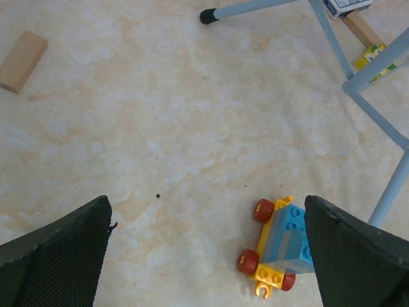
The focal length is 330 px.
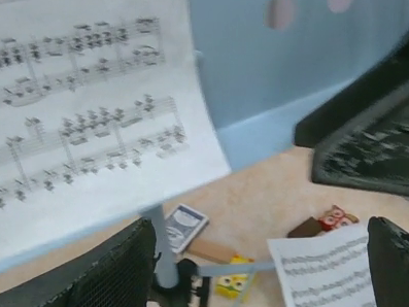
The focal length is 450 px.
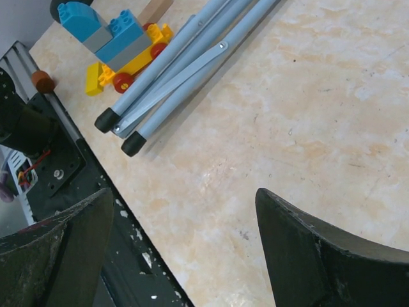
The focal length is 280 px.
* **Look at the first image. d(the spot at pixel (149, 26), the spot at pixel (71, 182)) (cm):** 23.9
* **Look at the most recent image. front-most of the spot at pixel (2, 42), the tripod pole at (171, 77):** tripod pole at (171, 77)
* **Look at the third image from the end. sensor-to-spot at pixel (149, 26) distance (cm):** 46.2
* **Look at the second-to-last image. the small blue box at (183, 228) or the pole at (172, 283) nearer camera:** pole
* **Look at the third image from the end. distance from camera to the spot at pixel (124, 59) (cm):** 43.3
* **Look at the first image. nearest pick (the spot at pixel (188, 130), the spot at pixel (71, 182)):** spot at pixel (71, 182)
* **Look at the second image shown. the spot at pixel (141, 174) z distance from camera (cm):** 22.9
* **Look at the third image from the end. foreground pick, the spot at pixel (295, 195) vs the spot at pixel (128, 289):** spot at pixel (128, 289)
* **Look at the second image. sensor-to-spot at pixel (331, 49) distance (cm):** 26.1
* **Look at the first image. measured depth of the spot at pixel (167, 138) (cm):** 41.0
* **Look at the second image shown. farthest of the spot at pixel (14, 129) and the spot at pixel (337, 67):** spot at pixel (337, 67)
